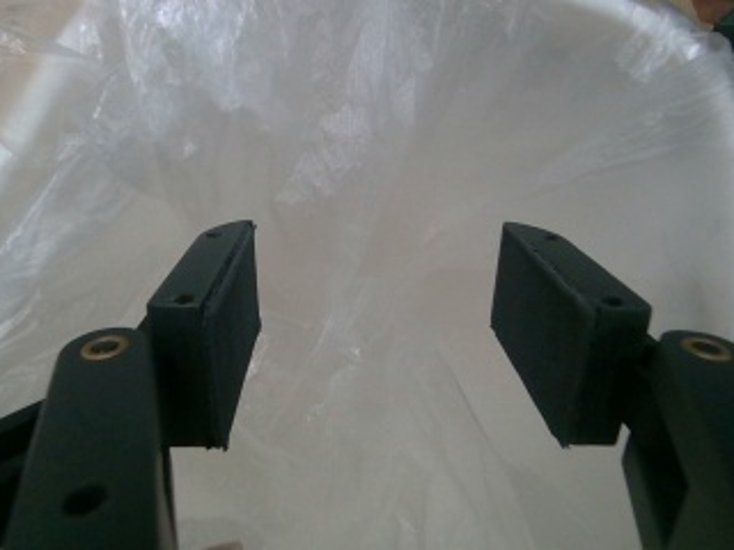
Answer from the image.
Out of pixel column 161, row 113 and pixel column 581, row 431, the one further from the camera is pixel column 161, row 113.
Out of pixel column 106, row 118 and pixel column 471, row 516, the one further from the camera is pixel column 106, row 118.
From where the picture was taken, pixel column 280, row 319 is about 9 inches away.
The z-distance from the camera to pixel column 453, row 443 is 9 inches.
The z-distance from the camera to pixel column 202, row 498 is 8 inches.
